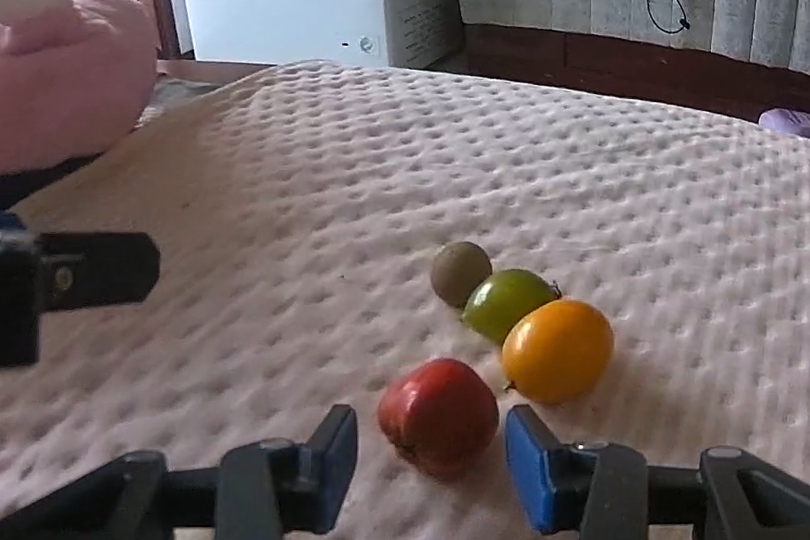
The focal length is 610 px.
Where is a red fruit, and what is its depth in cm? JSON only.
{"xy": [438, 414], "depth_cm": 17.0}
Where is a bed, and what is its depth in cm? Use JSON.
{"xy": [340, 194], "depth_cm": 32.3}
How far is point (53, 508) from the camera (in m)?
0.07
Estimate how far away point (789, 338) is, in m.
0.22
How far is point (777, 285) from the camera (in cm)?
24.5
